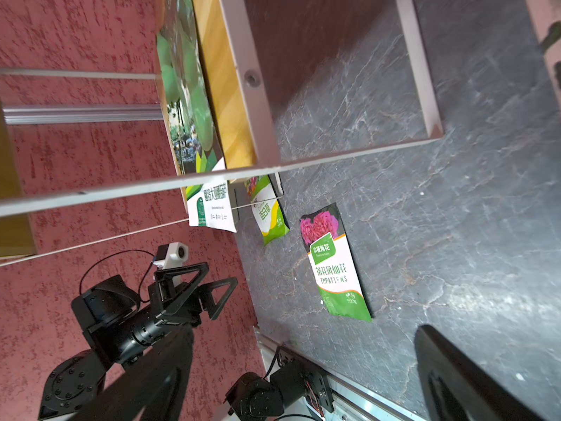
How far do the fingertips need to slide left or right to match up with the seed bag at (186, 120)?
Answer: left 9.8 cm
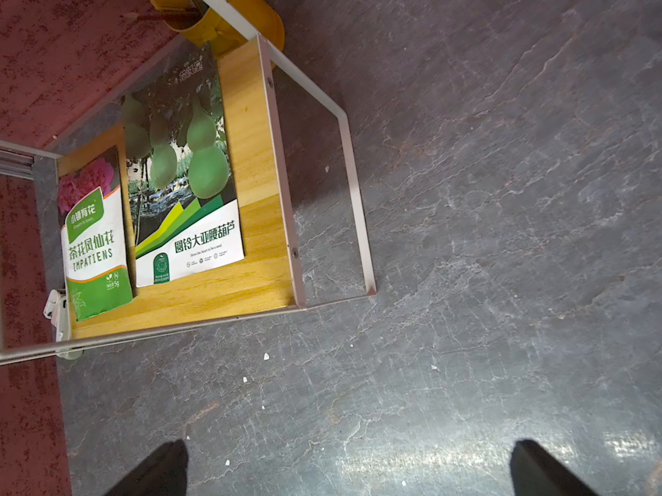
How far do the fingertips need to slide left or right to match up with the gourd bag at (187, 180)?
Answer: left 13.4 cm
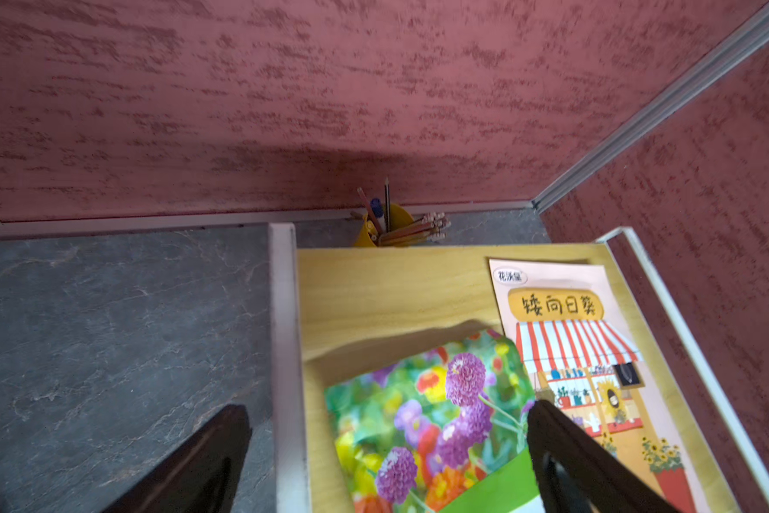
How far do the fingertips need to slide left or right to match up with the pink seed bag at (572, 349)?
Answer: right 12.7 cm
